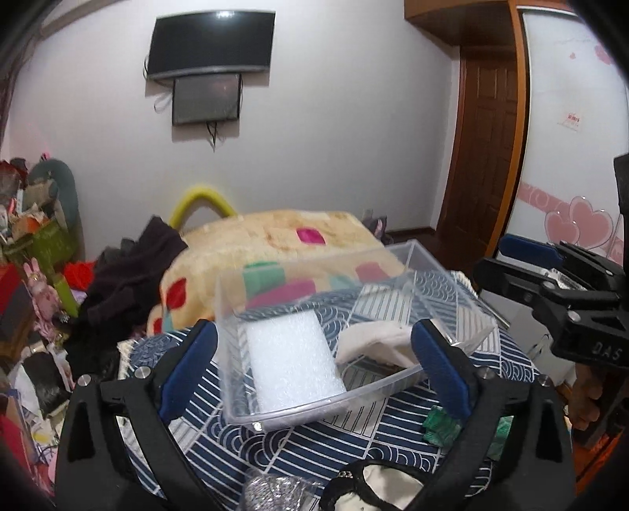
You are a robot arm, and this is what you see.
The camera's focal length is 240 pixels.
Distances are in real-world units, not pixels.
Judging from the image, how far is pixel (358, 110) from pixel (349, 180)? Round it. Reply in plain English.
Pixel (358, 110) and pixel (349, 180) sit about 53 centimeters from each other.

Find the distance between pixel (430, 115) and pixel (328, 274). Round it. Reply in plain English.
The vector from pixel (430, 115) to pixel (328, 274) has a length of 211 centimeters.

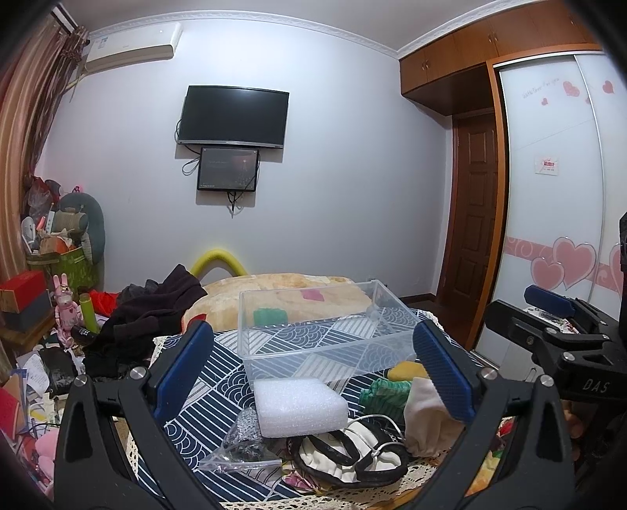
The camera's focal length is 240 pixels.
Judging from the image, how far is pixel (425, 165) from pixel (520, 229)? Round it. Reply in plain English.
Pixel (425, 165) and pixel (520, 229) sit about 126 centimeters from each other.

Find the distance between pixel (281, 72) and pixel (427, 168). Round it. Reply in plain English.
The vector from pixel (281, 72) to pixel (427, 168) has a length of 156 centimeters.

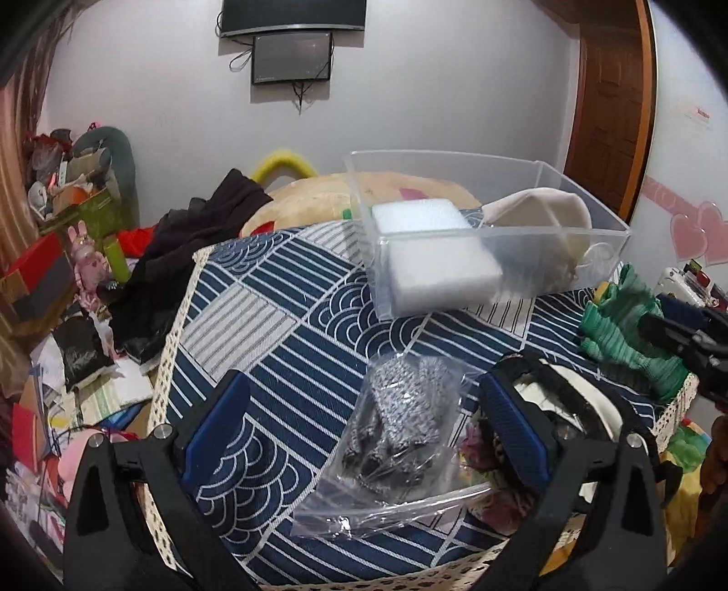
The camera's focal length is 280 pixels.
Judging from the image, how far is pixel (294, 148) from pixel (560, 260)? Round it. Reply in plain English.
Pixel (294, 148) and pixel (560, 260) sit about 147 centimeters from each other.

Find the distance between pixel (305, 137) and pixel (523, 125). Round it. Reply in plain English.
The vector from pixel (305, 137) to pixel (523, 125) has a length of 150 centimeters.

